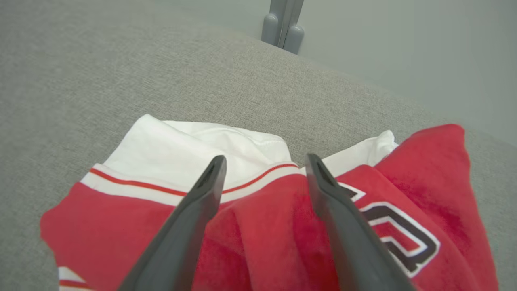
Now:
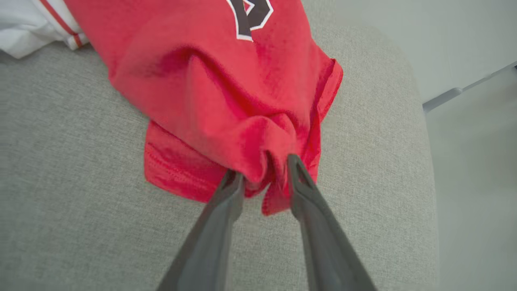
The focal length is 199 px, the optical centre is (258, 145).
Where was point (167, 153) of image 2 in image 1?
out of view
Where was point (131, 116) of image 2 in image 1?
out of view
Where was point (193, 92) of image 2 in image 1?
out of view
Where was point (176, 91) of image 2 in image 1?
out of view
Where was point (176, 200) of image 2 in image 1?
out of view
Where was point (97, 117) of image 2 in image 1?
out of view
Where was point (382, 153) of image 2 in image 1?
out of view
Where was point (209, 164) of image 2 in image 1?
out of view
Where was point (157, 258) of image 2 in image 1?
out of view
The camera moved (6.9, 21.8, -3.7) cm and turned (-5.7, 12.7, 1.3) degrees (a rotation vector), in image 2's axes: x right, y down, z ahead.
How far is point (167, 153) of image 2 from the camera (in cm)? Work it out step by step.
Same point in image 1: out of view, so can't triangulate
Depth ≈ 14.4 cm
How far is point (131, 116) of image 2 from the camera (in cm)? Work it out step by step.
Same point in image 1: out of view, so can't triangulate
Depth ≈ 14.9 cm
